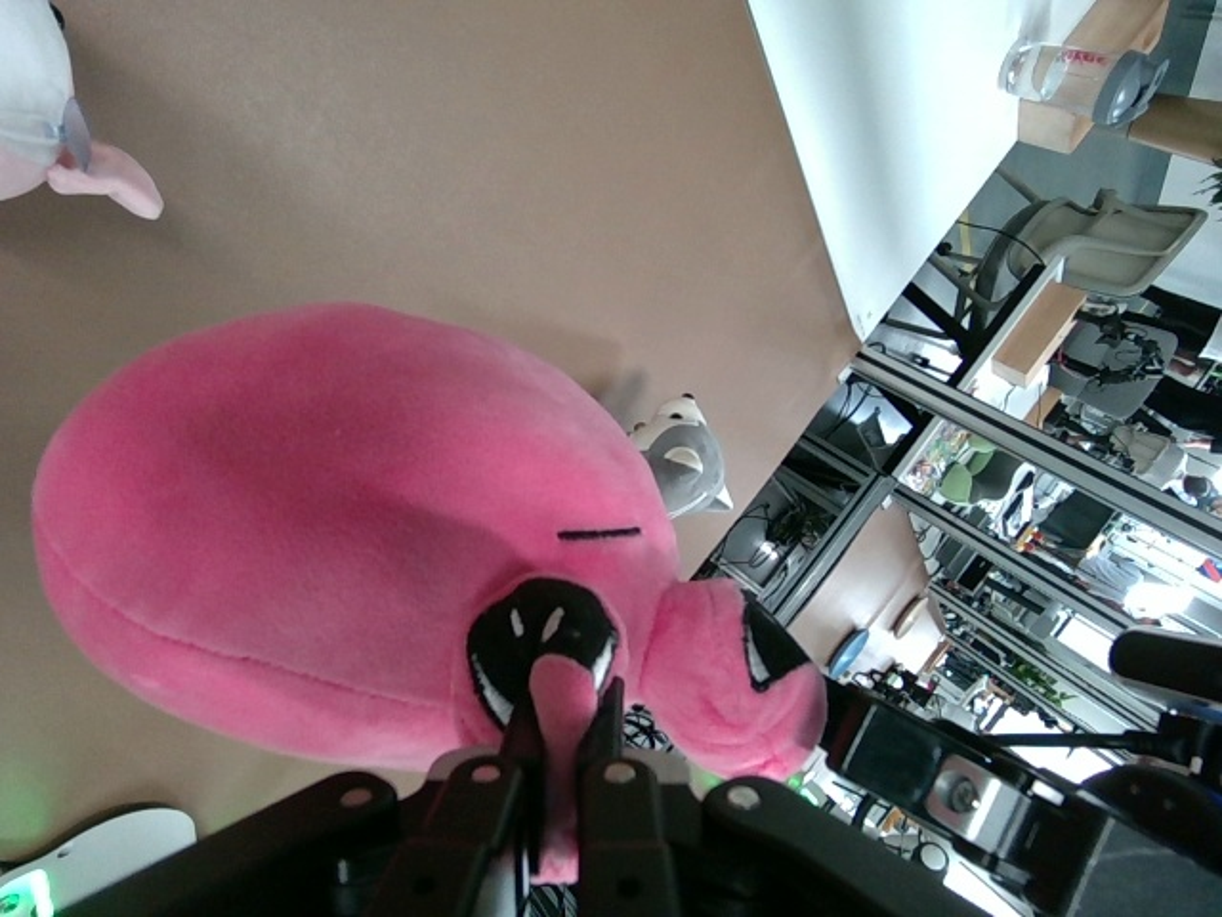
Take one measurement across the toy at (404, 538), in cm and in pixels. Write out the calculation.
True size ≈ 15.1 cm
Endpoints: (32, 531), (674, 544)
Apparent size = √((674 − 32)² + (544 − 531)²) = 642 px
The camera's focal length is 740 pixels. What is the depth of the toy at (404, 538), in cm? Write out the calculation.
Depth = focal length × true size / apparent size = 740 × 15.1 / 642 = 17.4 cm
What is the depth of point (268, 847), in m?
0.100
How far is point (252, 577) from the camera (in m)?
0.159
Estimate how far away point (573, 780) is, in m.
0.130
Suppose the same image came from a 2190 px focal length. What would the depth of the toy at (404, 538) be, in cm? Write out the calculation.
Depth = focal length × true size / apparent size = 2190 × 15.1 / 642 = 51.5 cm
